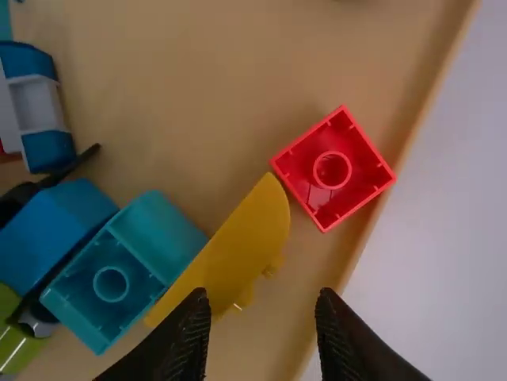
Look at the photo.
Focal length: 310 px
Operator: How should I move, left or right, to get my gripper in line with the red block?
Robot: right
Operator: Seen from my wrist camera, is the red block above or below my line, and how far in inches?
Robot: 1.2 up
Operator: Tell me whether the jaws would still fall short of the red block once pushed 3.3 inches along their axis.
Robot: Nope.
